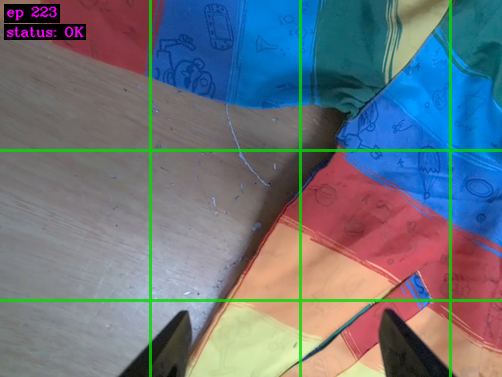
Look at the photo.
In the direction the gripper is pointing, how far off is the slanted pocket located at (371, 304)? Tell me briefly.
65 mm more.

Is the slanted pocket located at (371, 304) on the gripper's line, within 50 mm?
no

